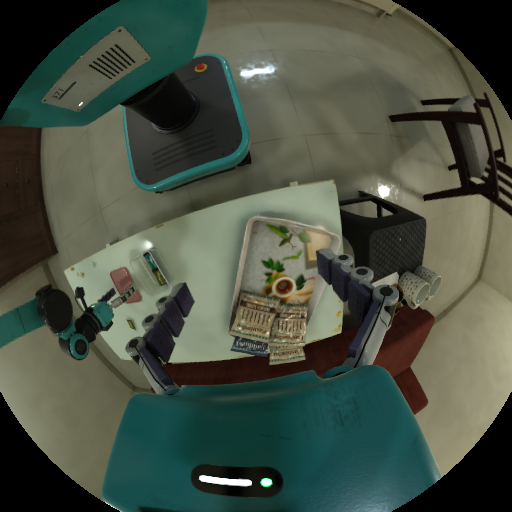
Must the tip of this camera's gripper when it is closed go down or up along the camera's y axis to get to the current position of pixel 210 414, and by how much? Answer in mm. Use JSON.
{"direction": "down", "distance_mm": 20}

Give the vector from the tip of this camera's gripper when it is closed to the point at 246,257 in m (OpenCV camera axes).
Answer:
(-0.020, -0.015, 0.288)

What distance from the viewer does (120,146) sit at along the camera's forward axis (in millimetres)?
625

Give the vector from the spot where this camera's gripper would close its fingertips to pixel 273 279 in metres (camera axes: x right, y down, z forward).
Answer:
(0.051, 0.044, 0.314)

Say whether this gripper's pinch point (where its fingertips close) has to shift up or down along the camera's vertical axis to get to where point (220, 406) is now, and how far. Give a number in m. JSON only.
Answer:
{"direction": "down", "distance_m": 0.019}

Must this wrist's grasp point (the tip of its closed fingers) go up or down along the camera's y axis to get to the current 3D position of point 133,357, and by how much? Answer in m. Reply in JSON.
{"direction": "down", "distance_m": 0.040}

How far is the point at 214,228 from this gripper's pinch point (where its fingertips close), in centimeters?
29.2

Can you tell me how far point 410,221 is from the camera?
0.38m

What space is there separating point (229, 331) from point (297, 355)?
0.732 feet

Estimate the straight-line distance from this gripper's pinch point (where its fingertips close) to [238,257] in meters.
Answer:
0.29

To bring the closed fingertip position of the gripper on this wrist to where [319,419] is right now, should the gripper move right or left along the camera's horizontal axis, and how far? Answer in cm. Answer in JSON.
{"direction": "right", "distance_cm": 1.7}

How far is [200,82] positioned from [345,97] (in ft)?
2.50

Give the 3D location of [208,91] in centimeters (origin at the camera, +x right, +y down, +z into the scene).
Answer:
(-16.8, -58.3, 40.5)

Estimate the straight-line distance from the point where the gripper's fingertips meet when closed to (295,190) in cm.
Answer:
31.0

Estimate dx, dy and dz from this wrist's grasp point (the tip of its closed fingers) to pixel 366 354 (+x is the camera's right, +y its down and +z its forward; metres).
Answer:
(0.047, 0.019, -0.098)

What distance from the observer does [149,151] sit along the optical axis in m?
0.47

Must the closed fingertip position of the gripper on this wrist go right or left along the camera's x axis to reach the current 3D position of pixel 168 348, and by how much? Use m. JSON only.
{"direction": "left", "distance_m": 0.054}

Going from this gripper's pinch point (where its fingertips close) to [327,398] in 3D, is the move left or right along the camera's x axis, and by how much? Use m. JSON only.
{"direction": "right", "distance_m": 0.020}

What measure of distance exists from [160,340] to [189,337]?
1.756ft

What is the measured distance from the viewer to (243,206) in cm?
39.5
